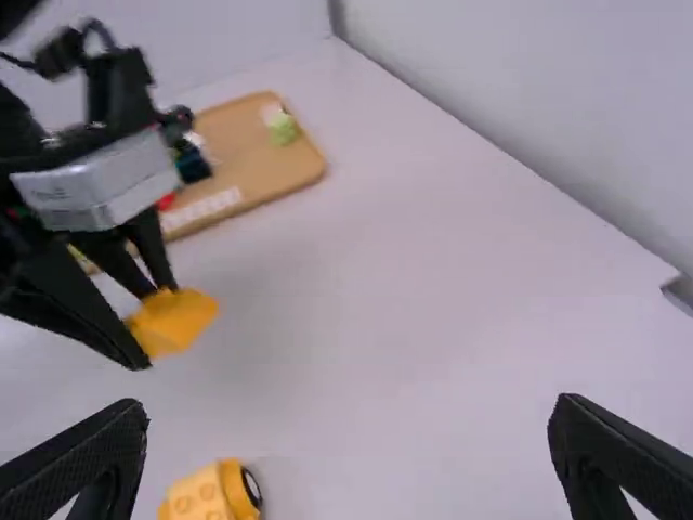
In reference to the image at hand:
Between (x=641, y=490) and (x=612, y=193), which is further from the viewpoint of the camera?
(x=612, y=193)

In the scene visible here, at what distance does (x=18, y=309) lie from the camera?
20.4 centimetres

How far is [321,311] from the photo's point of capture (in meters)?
0.385

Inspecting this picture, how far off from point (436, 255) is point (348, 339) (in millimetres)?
121

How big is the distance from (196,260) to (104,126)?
0.311 metres

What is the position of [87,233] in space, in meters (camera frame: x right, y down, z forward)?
(-0.145, -0.018, 0.235)

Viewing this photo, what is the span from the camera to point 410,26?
2.009ft

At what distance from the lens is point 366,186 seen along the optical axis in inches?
19.41

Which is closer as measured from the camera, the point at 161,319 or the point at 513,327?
the point at 161,319

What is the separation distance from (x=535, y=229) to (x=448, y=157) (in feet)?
0.481

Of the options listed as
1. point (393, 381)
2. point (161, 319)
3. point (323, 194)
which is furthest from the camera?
point (323, 194)

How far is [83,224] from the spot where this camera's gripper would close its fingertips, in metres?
0.138

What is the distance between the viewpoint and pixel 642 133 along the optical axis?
360 mm

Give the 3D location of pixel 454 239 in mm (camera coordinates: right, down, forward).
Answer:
(104, -25, 416)

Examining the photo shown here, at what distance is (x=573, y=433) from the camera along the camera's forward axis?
0.085 meters

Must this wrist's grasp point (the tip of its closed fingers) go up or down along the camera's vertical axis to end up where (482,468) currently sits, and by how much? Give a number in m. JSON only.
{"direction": "down", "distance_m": 0.099}

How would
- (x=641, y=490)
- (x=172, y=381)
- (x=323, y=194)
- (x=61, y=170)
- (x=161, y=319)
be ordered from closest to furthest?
(x=641, y=490) < (x=61, y=170) < (x=161, y=319) < (x=172, y=381) < (x=323, y=194)

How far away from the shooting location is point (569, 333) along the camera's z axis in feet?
1.090

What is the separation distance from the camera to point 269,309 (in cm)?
39.6

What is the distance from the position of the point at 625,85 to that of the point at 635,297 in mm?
179

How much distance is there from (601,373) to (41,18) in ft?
2.685

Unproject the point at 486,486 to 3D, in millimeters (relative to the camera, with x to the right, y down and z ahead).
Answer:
(89, 143, 271)

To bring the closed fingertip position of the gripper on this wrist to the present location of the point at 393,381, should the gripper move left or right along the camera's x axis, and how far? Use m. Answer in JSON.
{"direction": "right", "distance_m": 0.035}

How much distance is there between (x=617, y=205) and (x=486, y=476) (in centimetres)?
29.5

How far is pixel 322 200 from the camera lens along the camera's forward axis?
48.8cm

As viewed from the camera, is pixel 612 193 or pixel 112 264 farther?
pixel 612 193

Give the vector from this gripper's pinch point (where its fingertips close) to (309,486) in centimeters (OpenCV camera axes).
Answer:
(-2.7, 11.7, 19.4)
